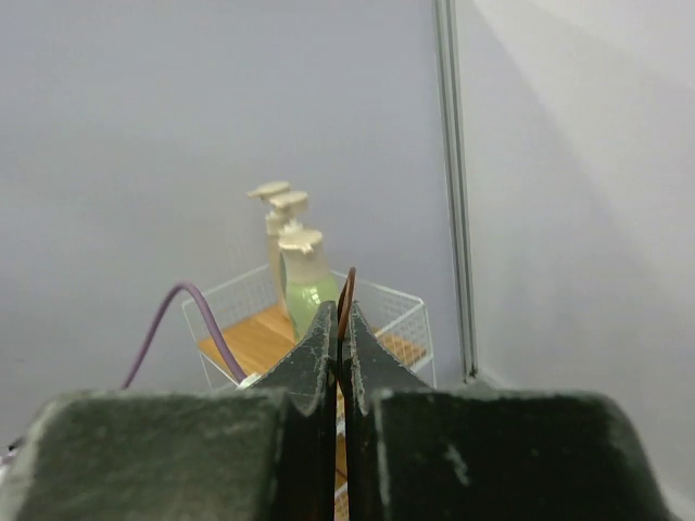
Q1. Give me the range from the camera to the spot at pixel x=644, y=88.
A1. 0.569 metres

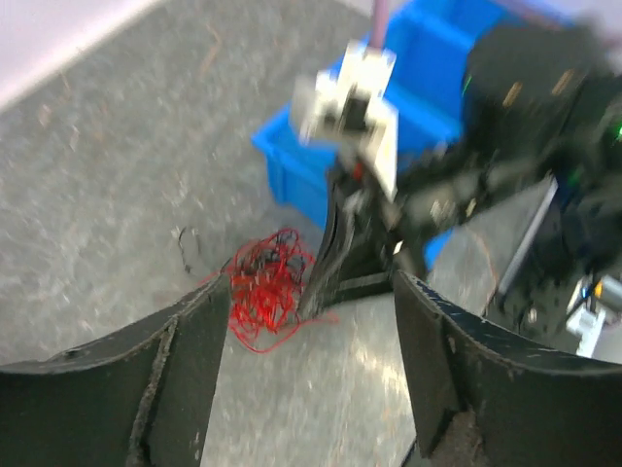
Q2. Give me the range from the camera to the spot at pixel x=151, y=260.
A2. 0.467 metres

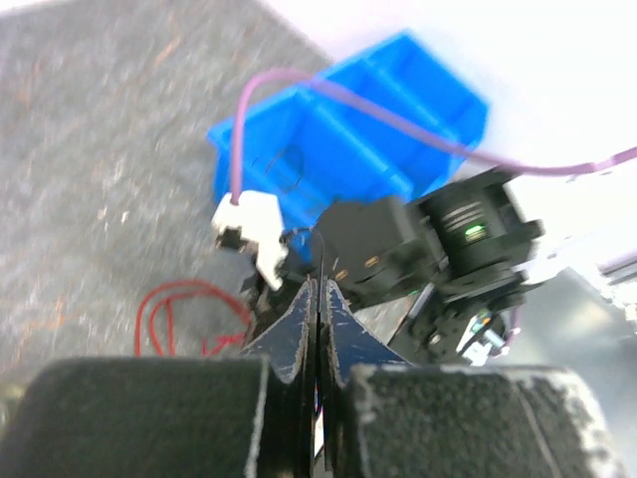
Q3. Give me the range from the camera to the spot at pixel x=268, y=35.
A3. 0.723 metres

